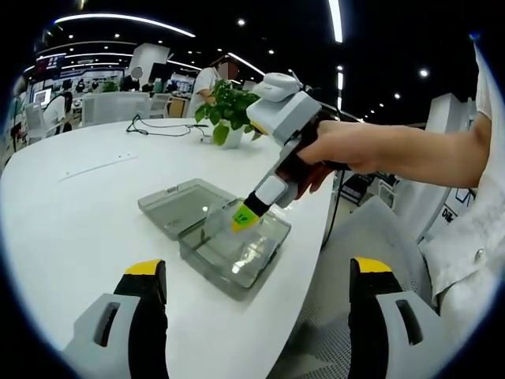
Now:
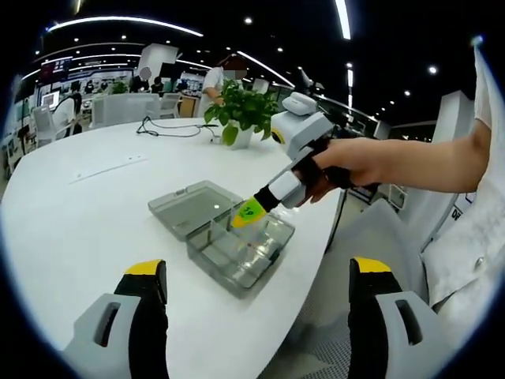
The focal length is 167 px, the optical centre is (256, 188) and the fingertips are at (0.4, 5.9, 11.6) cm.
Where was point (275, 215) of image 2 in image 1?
[270, 214]
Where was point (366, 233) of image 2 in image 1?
[362, 230]
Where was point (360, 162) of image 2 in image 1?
[356, 152]
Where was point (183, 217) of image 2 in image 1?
[174, 215]
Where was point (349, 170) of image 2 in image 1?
[343, 162]
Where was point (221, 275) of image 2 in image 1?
[217, 275]
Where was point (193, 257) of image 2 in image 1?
[186, 256]
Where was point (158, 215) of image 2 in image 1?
[148, 213]
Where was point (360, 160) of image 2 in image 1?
[355, 150]
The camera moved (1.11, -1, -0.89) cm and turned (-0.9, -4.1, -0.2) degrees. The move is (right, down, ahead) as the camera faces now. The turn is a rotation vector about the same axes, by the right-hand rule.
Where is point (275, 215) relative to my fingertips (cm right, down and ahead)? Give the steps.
In image 1: (270, 214)
Lens distortion: small
With the camera's turn undone = (270, 214) rotated by (0.9, 4.1, 0.2) degrees = (282, 212)
Shift in x = 282 - 275 = 7 px, too small to triangulate
Depth ≈ 31.7 cm
Right of the camera ≈ 3.8 cm
Down from the camera ≈ 5.3 cm
Offset = (right, down, depth) - fingertips = (3.8, 5.3, 31.7) - (0.4, 5.9, 11.6) = (3.4, -0.6, 20.1) cm
Between the fingers? no
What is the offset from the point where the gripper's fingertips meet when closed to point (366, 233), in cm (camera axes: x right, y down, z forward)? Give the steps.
In image 1: (362, 230)
Lens distortion: too large to triangulate
Depth ≈ 27.2 cm
Right of the camera ≈ 22.1 cm
Down from the camera ≈ 9.0 cm
Offset = (right, down, depth) - fingertips = (22.1, 9.0, 27.2) - (0.4, 5.9, 11.6) = (21.7, 3.1, 15.6) cm
Between the fingers? no
